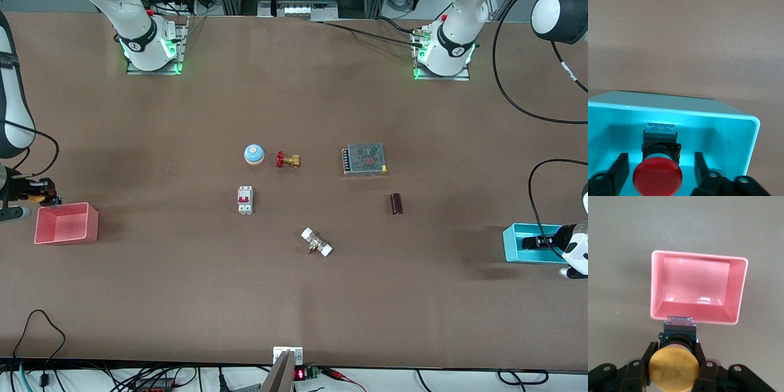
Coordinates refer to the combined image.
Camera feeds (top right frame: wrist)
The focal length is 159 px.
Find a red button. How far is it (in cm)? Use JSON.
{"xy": [657, 175], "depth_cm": 11.5}
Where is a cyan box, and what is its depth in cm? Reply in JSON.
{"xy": [662, 112], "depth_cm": 11.7}
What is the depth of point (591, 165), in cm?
15.3
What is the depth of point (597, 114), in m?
0.16
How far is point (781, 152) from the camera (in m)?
0.21
